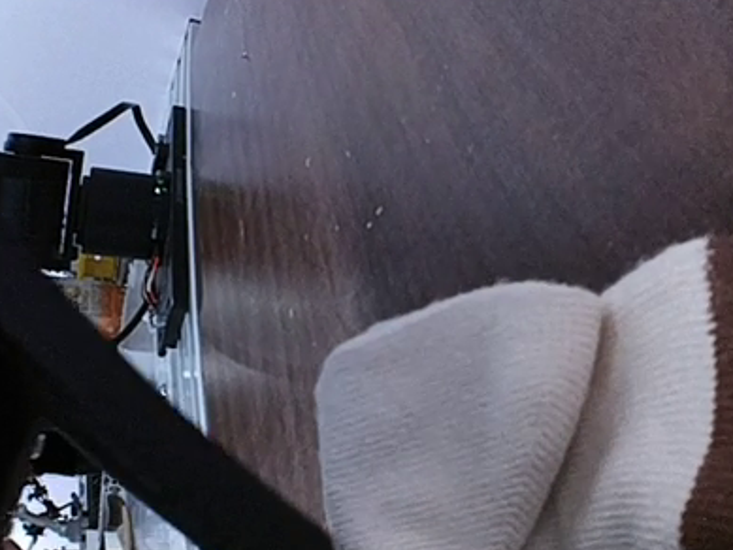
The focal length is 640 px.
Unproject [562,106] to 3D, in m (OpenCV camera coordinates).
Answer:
(0.031, -0.027, 0.096)

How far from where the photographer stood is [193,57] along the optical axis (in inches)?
19.57

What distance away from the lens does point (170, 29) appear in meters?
0.566

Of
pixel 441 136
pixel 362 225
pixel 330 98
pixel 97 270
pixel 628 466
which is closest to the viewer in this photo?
pixel 628 466

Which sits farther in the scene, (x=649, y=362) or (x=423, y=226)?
(x=423, y=226)

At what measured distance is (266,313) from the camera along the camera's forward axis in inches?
8.98

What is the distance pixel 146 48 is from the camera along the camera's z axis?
57.6 cm

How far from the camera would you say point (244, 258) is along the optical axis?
0.871ft

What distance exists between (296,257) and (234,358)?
0.082 m

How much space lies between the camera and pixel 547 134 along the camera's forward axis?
0.325 feet

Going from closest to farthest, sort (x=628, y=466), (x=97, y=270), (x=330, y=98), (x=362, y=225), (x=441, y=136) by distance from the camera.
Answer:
(x=628, y=466), (x=441, y=136), (x=362, y=225), (x=330, y=98), (x=97, y=270)

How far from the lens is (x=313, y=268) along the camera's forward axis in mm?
188

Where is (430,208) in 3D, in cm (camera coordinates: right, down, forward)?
(1.3, -1.4, 13.1)

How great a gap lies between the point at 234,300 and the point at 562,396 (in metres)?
0.218

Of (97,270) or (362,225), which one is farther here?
(97,270)

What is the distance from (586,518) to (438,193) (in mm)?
75

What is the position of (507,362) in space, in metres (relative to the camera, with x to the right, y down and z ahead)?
(0.017, 0.011, 0.077)

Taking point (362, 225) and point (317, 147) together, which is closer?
point (362, 225)

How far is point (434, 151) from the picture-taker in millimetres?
132

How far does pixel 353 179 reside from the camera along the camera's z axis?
16.9cm

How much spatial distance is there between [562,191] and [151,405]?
67 millimetres

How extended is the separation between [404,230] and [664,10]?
7.7cm

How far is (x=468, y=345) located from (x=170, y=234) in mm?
364
